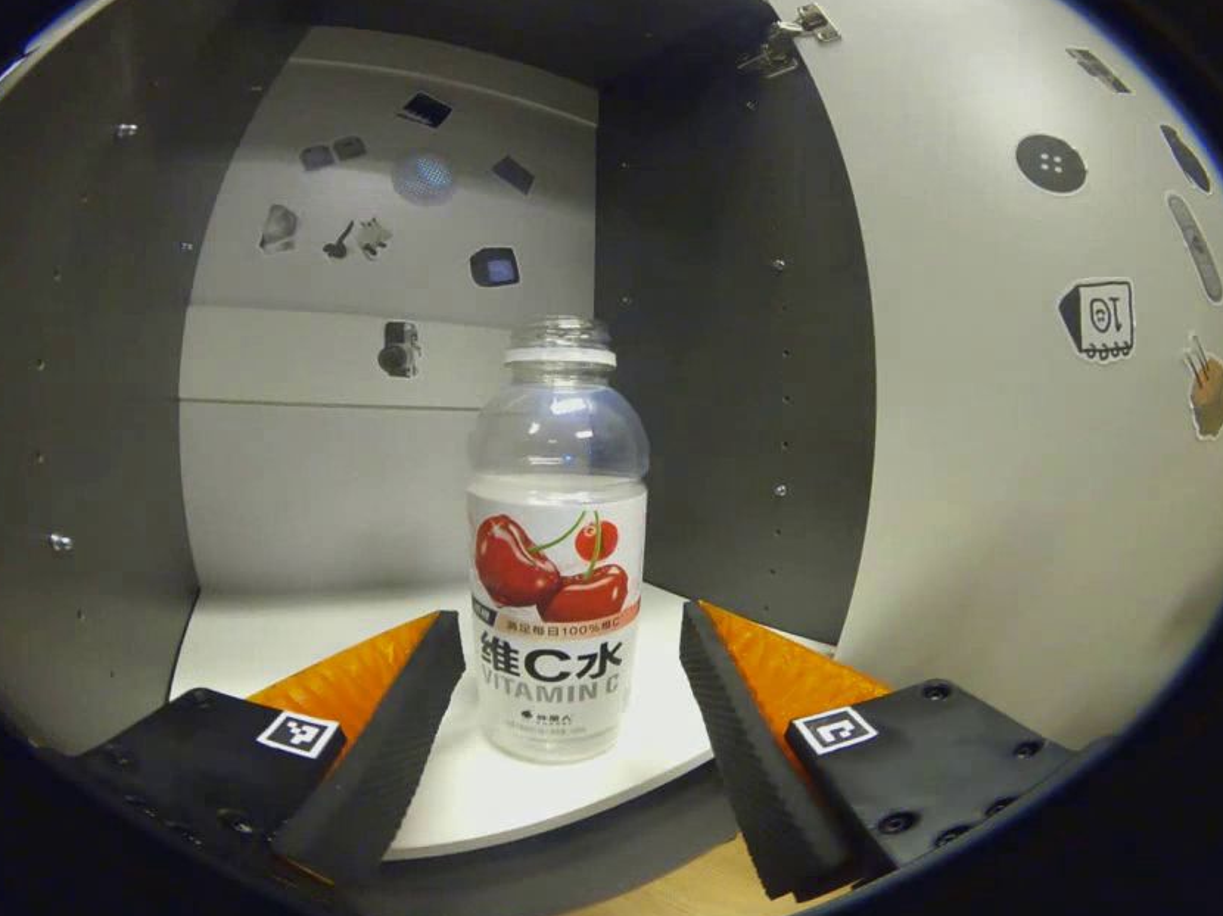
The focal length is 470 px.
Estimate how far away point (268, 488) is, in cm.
30.5
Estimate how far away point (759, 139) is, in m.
0.293
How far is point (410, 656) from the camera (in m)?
0.111
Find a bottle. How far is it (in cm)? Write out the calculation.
Position in the image: (560, 444)
Opposite edges: (472, 536), (643, 541)
Span in the image = sqrt((643 - 472)^2 + (541 - 536)^2) = 171 px
Physical span ≈ 5.8 cm
Distance from the camera = focal length * physical span / span in the image = 470 * 5.8 / 171 = 15.9 cm
